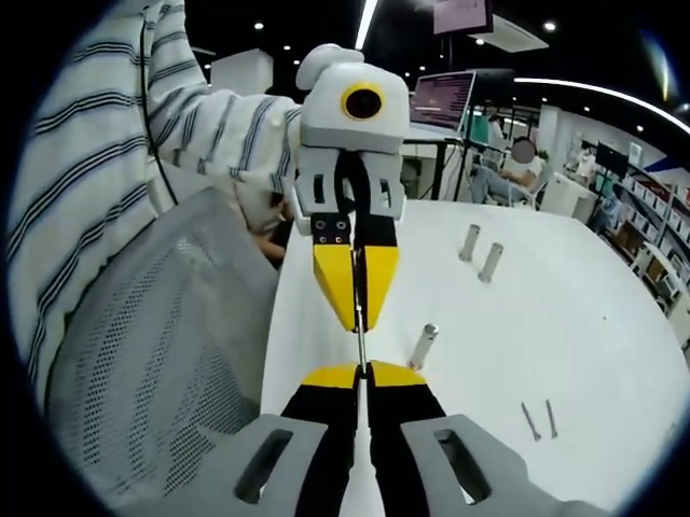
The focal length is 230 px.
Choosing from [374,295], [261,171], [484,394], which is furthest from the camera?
[261,171]

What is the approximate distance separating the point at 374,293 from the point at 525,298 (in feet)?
1.049

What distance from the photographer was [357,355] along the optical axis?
22.6cm

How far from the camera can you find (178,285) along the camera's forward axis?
17.5cm

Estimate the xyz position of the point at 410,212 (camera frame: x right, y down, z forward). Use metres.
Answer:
(0.125, -0.113, 0.514)

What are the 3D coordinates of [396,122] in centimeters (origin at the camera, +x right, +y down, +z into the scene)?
(2.6, -9.3, 13.1)

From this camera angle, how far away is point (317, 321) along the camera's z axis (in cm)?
26.2

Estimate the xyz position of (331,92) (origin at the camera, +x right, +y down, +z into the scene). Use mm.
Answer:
(-15, -104, 112)

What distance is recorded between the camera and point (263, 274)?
305mm

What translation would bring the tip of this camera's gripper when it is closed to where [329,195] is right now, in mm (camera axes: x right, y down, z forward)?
(-21, -103, 12)

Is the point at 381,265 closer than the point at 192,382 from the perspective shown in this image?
Yes

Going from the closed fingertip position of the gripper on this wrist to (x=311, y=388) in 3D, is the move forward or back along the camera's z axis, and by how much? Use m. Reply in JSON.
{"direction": "back", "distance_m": 0.049}

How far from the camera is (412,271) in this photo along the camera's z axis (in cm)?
34.2

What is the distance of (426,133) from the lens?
629mm

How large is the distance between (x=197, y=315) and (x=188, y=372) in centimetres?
6.2

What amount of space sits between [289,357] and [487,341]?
234 mm

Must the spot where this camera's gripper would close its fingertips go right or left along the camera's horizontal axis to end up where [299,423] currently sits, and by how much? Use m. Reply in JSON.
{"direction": "left", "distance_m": 0.021}

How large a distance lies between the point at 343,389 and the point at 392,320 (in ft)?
0.645

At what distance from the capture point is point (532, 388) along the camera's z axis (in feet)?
0.569

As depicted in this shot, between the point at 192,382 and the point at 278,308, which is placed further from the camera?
the point at 278,308

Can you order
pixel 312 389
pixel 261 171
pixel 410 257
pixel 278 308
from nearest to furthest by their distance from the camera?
pixel 312 389
pixel 261 171
pixel 278 308
pixel 410 257

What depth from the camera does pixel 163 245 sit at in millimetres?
167

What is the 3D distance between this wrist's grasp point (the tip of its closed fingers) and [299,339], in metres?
0.135

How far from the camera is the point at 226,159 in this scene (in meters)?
0.214

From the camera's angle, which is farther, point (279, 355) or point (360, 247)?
point (279, 355)

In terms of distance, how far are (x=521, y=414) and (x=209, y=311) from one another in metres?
0.355

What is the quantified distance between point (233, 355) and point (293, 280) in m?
0.141
